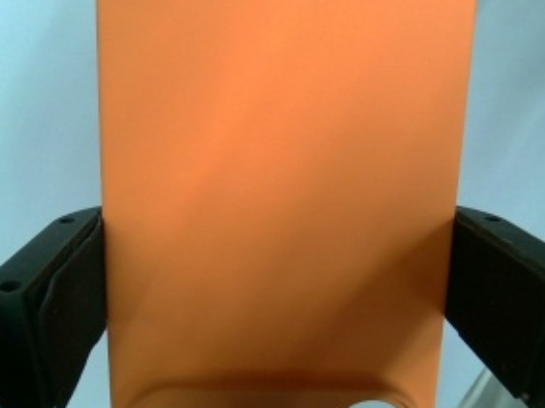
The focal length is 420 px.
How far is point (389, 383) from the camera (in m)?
0.088
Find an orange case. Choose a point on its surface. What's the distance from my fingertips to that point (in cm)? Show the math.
Where the fingertips would meet: pixel (285, 238), depth ≈ 11.2 cm
Orange case: pixel (284, 102), depth ≈ 7.8 cm
Ahead = object depth − fingertip depth = 7.8 − 11.2 = -3.4 cm
Right of the fingertips ≈ -0.3 cm
Down from the fingertips ≈ -2.6 cm
Total distance = √(ahead² + right² + down²) = √((-3.4)² + (-0.3)² + (-2.6)²) = 4.3 cm
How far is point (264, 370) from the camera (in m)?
0.086
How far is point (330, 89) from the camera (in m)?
0.077
